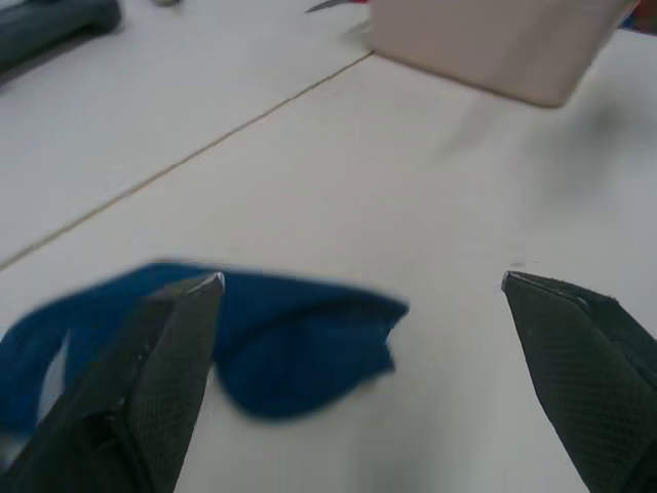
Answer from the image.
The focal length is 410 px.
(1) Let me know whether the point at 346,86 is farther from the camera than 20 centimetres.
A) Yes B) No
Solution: A
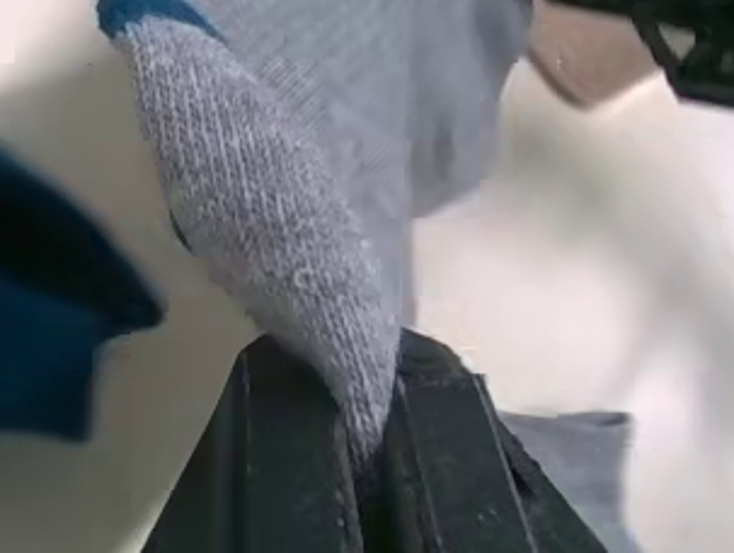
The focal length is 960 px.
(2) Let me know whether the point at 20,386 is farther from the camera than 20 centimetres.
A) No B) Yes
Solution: A
